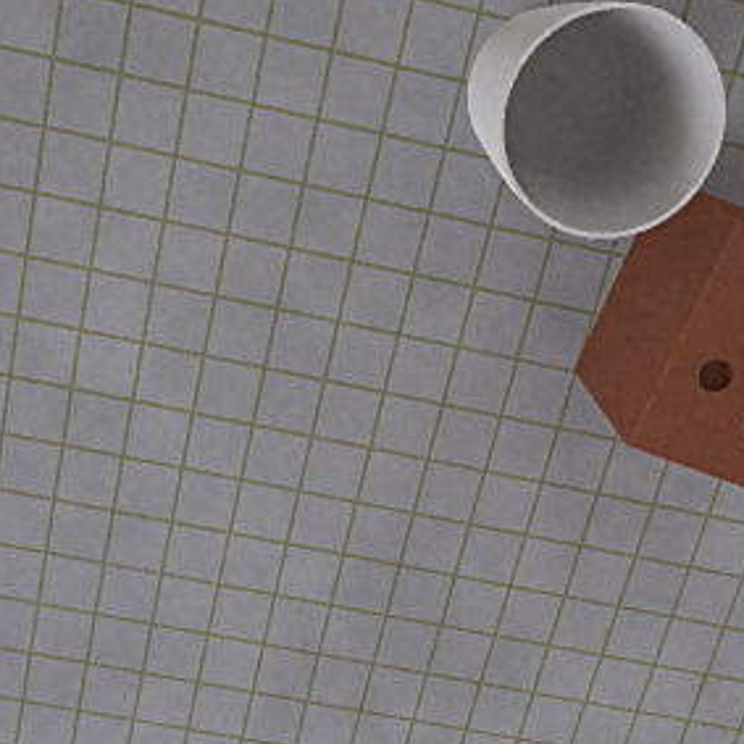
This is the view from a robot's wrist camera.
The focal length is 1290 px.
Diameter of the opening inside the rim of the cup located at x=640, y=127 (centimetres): 5 centimetres
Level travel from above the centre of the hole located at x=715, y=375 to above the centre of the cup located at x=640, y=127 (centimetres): 8 centimetres
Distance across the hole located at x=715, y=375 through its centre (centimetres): 1 centimetre
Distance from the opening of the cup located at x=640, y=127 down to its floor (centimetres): 8 centimetres
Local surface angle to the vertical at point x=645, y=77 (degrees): 3°
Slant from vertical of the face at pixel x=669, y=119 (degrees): 2°
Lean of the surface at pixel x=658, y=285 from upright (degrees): 0°
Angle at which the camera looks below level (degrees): 73°
